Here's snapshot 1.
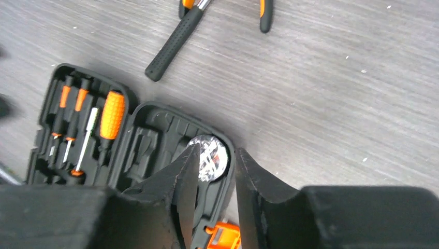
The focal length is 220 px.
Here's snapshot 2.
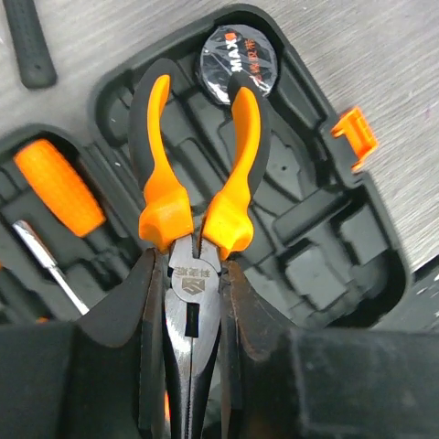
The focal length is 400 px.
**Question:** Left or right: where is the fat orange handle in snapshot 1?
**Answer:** left

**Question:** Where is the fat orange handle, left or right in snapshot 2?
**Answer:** left

